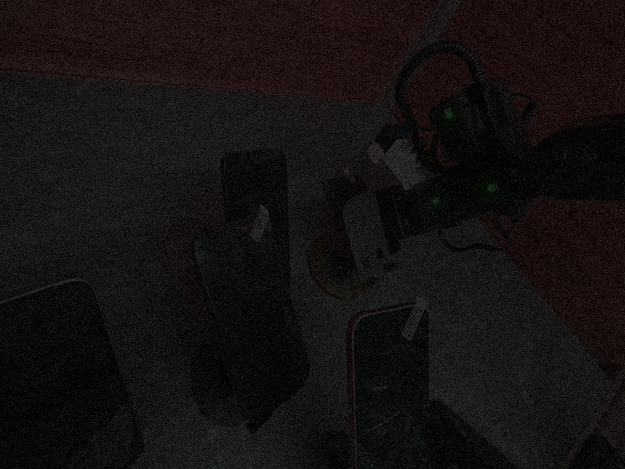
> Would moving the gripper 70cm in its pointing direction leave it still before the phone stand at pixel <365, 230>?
No
